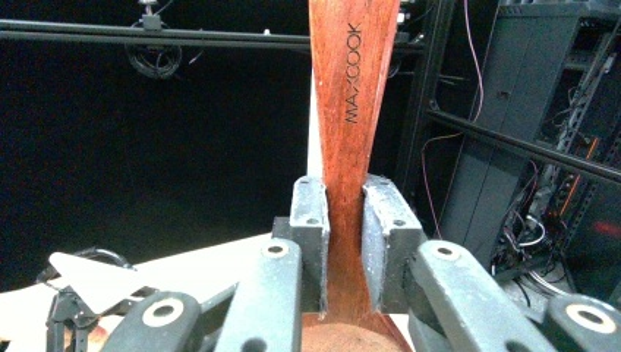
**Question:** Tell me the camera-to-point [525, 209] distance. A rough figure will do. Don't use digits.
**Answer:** one hundred forty-one centimetres

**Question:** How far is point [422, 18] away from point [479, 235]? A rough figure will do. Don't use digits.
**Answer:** eighty-seven centimetres

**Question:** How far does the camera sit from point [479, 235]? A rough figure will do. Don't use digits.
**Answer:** one hundred twenty-eight centimetres

